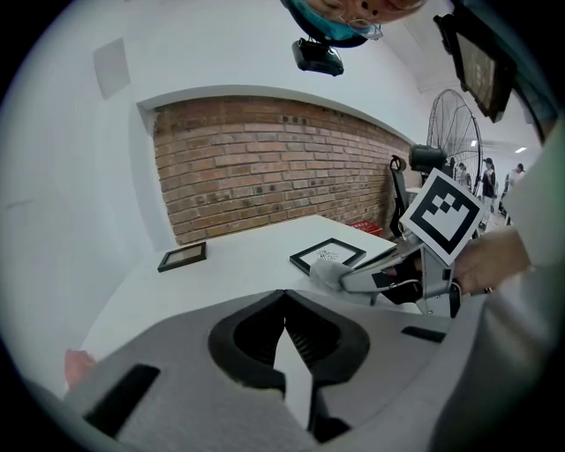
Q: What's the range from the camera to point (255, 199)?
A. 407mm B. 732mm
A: B
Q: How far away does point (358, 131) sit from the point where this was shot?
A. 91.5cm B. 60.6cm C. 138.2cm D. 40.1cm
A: A
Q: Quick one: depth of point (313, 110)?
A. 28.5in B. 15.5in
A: A
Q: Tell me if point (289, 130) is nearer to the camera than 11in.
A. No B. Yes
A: A
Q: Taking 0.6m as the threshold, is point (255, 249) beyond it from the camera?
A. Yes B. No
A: B
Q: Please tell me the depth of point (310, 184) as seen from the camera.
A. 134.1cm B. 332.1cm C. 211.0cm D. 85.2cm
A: D
